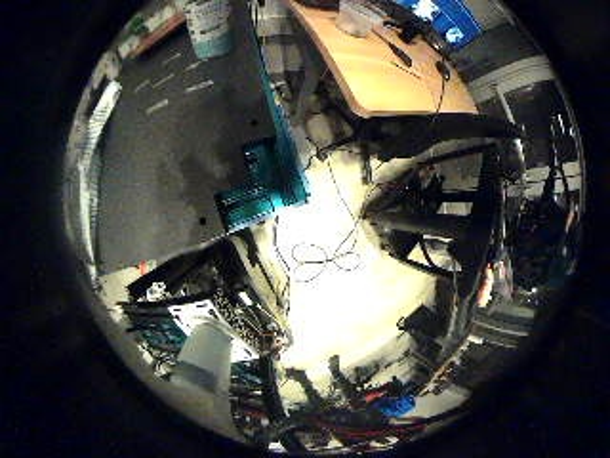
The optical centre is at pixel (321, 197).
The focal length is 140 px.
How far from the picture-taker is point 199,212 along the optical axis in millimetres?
128

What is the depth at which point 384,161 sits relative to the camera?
2.166 ft

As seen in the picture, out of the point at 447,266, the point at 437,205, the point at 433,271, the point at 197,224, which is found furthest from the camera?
the point at 447,266

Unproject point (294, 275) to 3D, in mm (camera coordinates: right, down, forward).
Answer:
(-213, 594, 920)

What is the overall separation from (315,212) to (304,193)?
0.825 meters

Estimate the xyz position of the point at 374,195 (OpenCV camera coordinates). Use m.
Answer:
(0.414, 0.027, 1.146)

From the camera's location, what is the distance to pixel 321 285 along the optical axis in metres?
0.993

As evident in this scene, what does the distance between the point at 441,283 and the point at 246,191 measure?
8.940ft

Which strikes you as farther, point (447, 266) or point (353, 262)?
point (447, 266)

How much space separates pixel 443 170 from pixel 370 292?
169.4 cm

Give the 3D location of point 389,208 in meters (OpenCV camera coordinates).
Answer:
(0.451, 0.115, 0.934)

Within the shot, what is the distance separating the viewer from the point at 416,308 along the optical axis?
1413mm

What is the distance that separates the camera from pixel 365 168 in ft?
3.753

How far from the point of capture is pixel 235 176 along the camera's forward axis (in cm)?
14.5

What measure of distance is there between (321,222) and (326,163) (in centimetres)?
43.3

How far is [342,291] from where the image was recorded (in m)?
1.051

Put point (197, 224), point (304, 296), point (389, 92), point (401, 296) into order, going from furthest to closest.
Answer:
1. point (401, 296)
2. point (304, 296)
3. point (389, 92)
4. point (197, 224)

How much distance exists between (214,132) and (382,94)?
11.83 inches

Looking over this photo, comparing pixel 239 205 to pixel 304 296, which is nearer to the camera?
pixel 239 205

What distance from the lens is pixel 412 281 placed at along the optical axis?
1350mm

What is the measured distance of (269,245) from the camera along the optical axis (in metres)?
0.887

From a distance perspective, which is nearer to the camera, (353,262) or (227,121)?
(227,121)

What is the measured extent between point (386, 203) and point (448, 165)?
1.295m
